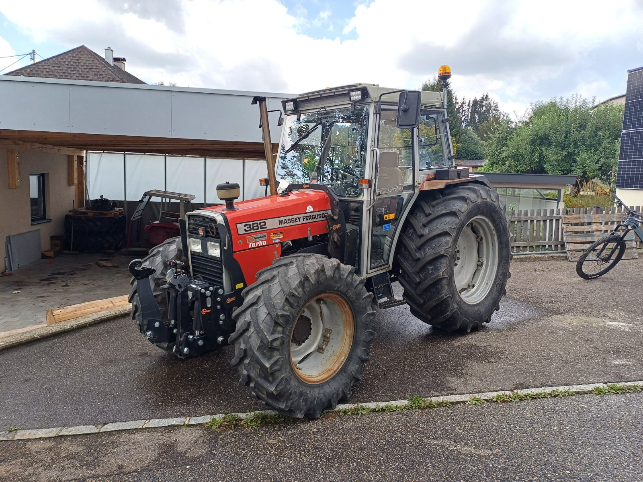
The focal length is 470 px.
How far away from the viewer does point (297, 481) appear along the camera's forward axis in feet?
9.09

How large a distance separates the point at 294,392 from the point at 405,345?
6.44 feet

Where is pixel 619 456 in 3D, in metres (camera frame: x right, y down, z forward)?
(1.87, 1.36, 2.96)

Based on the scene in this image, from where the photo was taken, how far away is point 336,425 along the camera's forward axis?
132 inches

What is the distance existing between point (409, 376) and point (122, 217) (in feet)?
38.6

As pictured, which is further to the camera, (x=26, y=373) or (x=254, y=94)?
(x=254, y=94)

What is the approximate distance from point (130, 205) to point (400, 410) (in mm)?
14331

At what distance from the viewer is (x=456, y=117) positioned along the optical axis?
155 feet

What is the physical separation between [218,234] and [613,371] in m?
3.68

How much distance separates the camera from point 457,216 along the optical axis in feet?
15.7

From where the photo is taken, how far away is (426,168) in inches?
204

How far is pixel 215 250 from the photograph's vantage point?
150 inches

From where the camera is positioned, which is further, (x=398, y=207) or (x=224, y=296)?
(x=398, y=207)

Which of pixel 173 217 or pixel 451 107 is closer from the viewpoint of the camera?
pixel 173 217

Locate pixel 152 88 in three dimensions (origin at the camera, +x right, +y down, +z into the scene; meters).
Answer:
(-2.73, -2.46, 7.59)

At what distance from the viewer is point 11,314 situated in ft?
24.8

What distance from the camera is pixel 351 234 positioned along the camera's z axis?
14.5 ft

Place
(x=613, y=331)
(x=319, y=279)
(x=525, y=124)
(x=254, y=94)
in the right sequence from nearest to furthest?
(x=319, y=279) < (x=613, y=331) < (x=254, y=94) < (x=525, y=124)

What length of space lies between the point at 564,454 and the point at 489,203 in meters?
2.88

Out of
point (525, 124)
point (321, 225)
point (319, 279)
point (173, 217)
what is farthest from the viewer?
point (525, 124)

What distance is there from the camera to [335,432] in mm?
3268

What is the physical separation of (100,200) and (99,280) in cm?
478

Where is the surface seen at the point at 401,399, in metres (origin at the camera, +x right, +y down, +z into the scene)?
(0.64, 1.26, 3.72)
